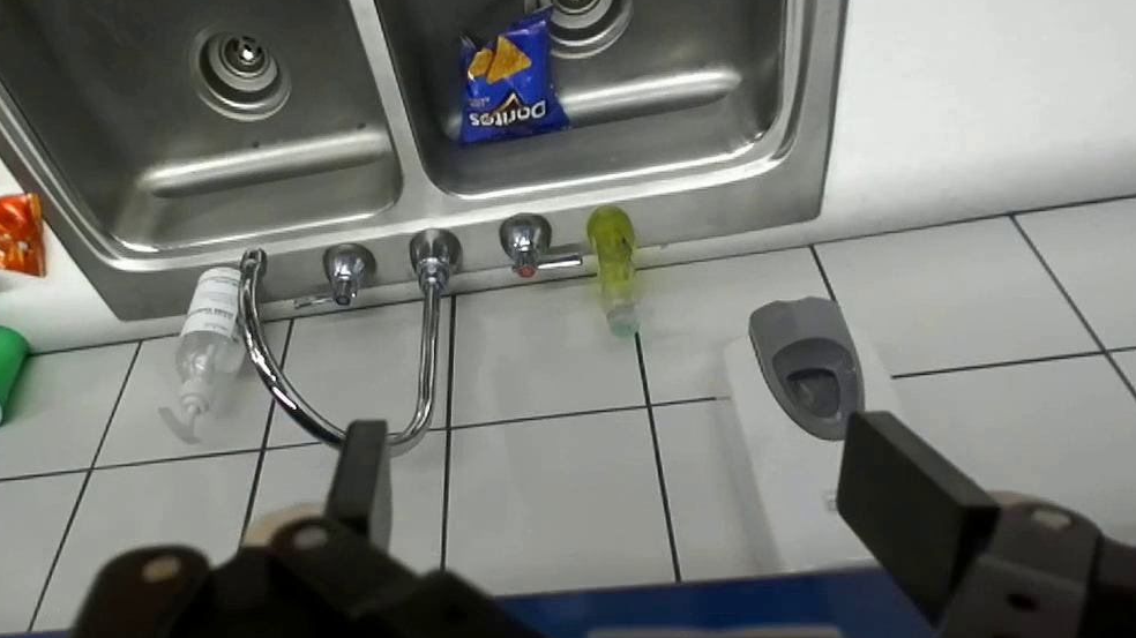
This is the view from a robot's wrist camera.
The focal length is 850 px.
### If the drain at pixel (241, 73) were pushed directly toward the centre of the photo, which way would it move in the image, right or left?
Right

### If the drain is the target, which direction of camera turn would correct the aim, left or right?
Left

